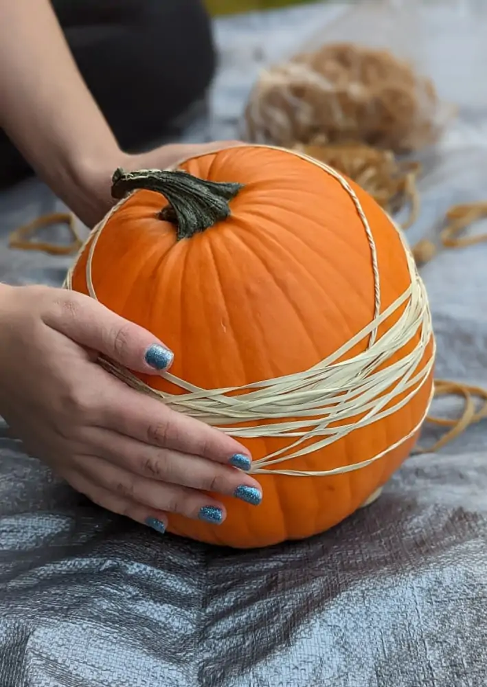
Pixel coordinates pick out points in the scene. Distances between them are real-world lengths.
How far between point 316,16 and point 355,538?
150 centimetres

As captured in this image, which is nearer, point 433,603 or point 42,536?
point 433,603

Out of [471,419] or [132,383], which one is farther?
[471,419]

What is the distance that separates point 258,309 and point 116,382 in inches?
4.7

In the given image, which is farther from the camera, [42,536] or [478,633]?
[42,536]

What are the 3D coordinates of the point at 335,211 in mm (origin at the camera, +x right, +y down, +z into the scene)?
(76, -109, 601)

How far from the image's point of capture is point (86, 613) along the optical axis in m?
0.56

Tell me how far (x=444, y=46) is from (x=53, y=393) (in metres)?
1.31

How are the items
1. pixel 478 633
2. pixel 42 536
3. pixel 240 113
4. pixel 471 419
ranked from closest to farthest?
pixel 478 633 → pixel 42 536 → pixel 471 419 → pixel 240 113

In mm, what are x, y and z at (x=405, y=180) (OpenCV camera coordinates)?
(256, -258, 1154)

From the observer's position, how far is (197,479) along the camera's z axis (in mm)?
551

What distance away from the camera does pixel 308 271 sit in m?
0.56

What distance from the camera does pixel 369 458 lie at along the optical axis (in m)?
0.60

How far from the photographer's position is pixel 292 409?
546mm

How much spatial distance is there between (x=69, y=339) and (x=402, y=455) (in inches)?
12.3

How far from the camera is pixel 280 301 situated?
21.7 inches

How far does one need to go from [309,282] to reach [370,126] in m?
0.83

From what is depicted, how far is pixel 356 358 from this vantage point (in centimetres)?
56

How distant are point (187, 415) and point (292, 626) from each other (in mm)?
182

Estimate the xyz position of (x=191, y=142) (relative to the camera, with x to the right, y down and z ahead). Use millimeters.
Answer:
(-96, -369, 1341)

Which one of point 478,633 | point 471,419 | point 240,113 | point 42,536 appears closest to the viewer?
point 478,633

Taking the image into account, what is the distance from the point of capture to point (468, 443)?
79cm

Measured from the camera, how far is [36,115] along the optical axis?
2.75 ft
